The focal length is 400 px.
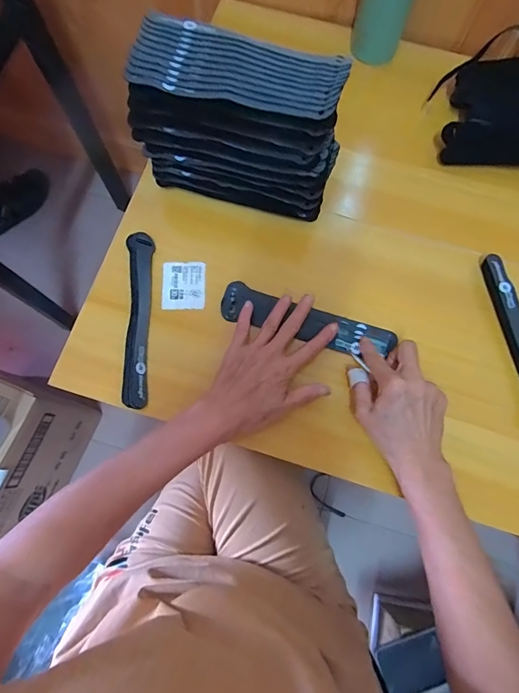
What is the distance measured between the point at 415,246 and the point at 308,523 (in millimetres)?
367

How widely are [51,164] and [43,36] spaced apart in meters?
0.649

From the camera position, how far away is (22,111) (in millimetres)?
1081

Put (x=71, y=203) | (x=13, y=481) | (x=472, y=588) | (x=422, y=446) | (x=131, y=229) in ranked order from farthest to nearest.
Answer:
1. (x=71, y=203)
2. (x=13, y=481)
3. (x=131, y=229)
4. (x=422, y=446)
5. (x=472, y=588)

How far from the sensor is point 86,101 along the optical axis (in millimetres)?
792

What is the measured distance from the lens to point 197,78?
0.381m

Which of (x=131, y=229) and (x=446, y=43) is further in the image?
(x=446, y=43)

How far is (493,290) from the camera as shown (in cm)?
45.8

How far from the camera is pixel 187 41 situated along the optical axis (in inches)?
14.88

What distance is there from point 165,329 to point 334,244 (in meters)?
0.247

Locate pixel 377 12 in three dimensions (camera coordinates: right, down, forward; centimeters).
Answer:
(15.1, -42.9, 51.2)

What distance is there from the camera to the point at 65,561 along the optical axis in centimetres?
29.7

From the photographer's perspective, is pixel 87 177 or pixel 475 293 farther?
pixel 87 177

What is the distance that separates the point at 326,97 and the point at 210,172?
15.6cm

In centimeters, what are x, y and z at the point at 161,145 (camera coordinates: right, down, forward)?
(-10.8, -22.2, 44.1)

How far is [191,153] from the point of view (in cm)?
44.2

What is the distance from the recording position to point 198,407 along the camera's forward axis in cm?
36.2

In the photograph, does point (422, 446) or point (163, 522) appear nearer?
point (422, 446)

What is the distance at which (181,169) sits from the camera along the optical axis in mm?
464

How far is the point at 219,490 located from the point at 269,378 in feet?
0.522

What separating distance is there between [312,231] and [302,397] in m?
0.234

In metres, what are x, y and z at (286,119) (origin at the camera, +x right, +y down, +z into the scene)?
(0.026, -0.214, 0.376)

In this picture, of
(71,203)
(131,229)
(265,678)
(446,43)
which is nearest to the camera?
(265,678)
